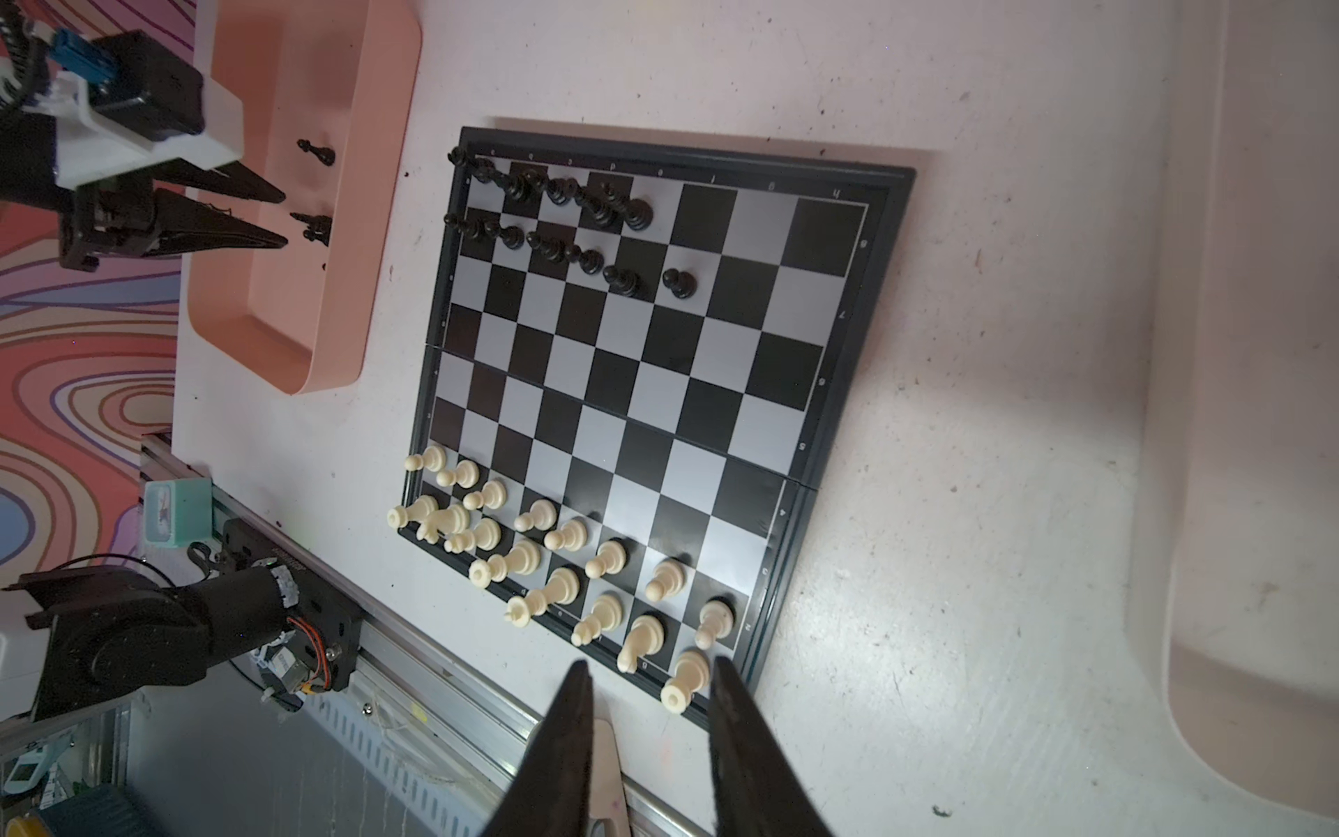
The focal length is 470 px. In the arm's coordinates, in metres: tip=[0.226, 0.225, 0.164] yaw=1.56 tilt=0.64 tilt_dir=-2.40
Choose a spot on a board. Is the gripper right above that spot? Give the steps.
Board: pixel (648, 408)
Where the gripper would land: (771, 531)
Offset right in the image ≈ -0.061 m
Offset up in the image ≈ 0.052 m
Image right, in the arm's axes = (cos(yaw), sin(yaw)) = (cos(1.56), sin(1.56)) = (0.011, 1.000)
Image up, in the arm's axes = (-sin(yaw), cos(yaw)) = (-1.000, 0.011)
Move = offset right * image right + offset up * image up = -0.061 * (0.011, 1.000) + 0.052 * (-1.000, 0.011) = (-0.053, -0.060) m
New position = tip + move = (0.226, 0.225) + (-0.053, -0.060) = (0.173, 0.165) m
Length of the move = sqrt((-0.053)^2 + (-0.060)^2) = 0.080 m
Lined up (within 0.02 m)? 0.080 >= 0.02, so no
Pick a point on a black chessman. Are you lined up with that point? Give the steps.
Black chessman: pixel (676, 280)
Where the gripper would land: (771, 531)
Offset right in the image ≈ -0.037 m
Offset up in the image ≈ 0.106 m
Image right, in the arm's axes = (cos(yaw), sin(yaw)) = (cos(1.56), sin(1.56)) = (0.011, 1.000)
Image up, in the arm's axes = (-sin(yaw), cos(yaw)) = (-1.000, 0.011)
Move = offset right * image right + offset up * image up = -0.037 * (0.011, 1.000) + 0.106 * (-1.000, 0.011) = (-0.106, -0.036) m
New position = tip + move = (0.226, 0.225) + (-0.106, -0.036) = (0.120, 0.189) m
Length of the move = sqrt((-0.106)^2 + (-0.036)^2) = 0.112 m
Lined up (within 0.02 m)? 0.112 >= 0.02, so no
